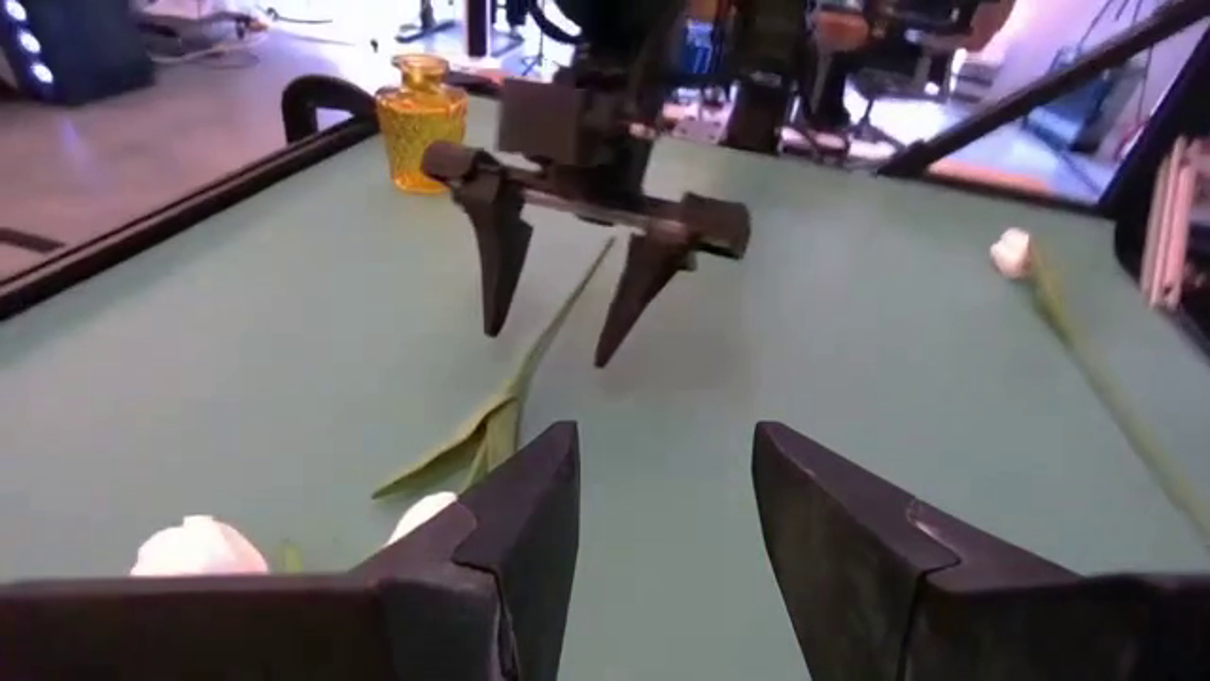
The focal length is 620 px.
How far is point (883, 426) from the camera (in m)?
0.34
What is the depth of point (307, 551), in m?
0.24
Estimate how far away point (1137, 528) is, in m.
0.30
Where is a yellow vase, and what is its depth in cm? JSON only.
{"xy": [422, 106], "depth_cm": 47.6}
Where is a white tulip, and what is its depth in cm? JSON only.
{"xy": [199, 547], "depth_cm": 20.8}
